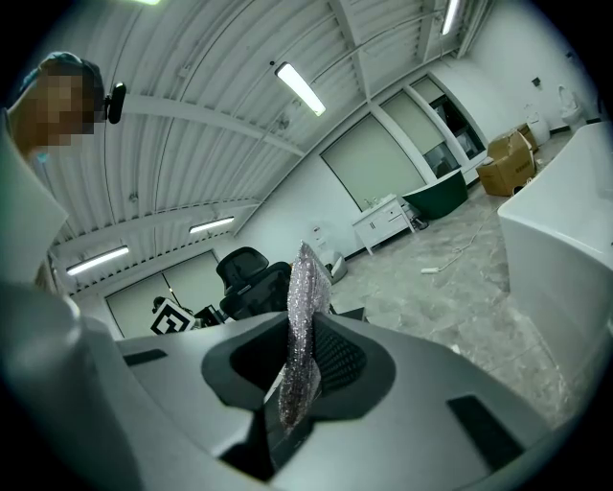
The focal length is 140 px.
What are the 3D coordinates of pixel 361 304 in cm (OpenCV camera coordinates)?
(69.0, 73.7, 161.4)

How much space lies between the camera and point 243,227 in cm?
495.9

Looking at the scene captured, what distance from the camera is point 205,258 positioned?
4.216 metres

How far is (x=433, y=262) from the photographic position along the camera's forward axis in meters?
1.337

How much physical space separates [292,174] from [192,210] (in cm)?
260.7

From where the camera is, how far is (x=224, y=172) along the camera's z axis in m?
2.385

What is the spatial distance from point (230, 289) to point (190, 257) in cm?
428.7

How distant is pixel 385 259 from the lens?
2.254m

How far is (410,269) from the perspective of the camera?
1543mm

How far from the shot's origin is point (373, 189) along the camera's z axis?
3010 mm

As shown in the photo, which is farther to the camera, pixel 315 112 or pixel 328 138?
pixel 328 138

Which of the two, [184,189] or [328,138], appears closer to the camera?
[184,189]

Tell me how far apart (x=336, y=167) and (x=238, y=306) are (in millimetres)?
3494

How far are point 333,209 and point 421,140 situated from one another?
2.571 meters

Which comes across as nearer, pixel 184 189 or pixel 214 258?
pixel 184 189

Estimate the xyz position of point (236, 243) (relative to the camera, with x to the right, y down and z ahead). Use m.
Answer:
(-2.533, -0.018, 5.076)

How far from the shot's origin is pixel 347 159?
3061 mm

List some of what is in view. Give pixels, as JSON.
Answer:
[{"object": "cloth", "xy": [302, 332]}]
